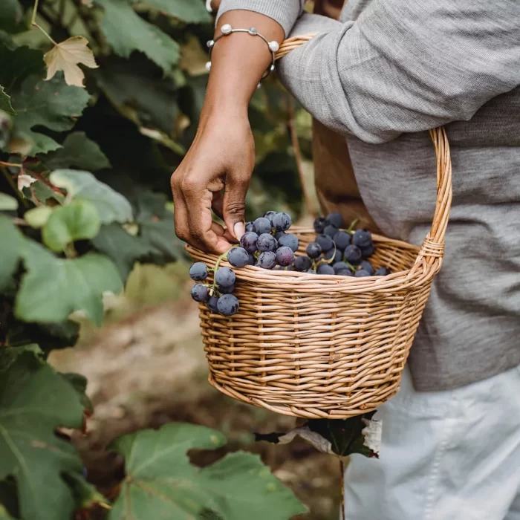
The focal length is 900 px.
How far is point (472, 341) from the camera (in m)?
0.972
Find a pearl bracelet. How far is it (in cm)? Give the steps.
Pixel: (253, 33)
Endpoints: (210, 39), (275, 52)
Span in pixels = √((275 − 210)² + (52 − 39)²) = 66 px
Real span ≈ 6.6 cm
Depth = focal length × real span ÷ span in pixels = 900 × 6.6 ÷ 66 = 90.0 cm
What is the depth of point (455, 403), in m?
0.999
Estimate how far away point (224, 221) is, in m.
0.862
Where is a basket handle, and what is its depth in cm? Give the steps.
Pixel: (442, 175)
Endpoints: (310, 35), (446, 224)
Span in pixels = √((446 − 310)² + (224 − 35)²) = 233 px
Real span ≈ 21.9 cm
Depth = focal length × real span ÷ span in pixels = 900 × 21.9 ÷ 233 = 84.6 cm
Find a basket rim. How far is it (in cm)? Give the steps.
Pixel: (330, 281)
Endpoints: (189, 255), (432, 275)
Span in pixels = √((432 − 189)² + (275 − 255)²) = 244 px
Real span ≈ 21.5 cm
Depth = focal length × real span ÷ span in pixels = 900 × 21.5 ÷ 244 = 79.3 cm
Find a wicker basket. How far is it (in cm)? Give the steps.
Pixel: (325, 325)
Endpoints: (223, 391), (450, 204)
Span in pixels = √((450 − 223)² + (391 − 204)²) = 294 px
Real span ≈ 27.2 cm
Depth = focal length × real span ÷ span in pixels = 900 × 27.2 ÷ 294 = 83.3 cm
